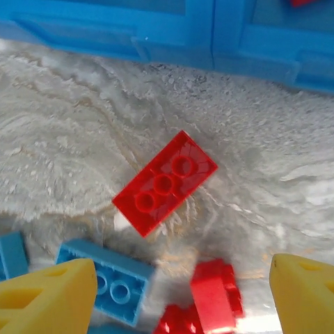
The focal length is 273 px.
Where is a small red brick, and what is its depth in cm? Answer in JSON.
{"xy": [213, 293], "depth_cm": 15.1}
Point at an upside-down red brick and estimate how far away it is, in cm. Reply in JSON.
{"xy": [165, 182], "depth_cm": 16.9}
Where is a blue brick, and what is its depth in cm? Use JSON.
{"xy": [113, 279], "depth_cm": 17.5}
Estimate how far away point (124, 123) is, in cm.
19.5
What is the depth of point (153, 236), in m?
0.190
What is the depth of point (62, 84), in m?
0.204
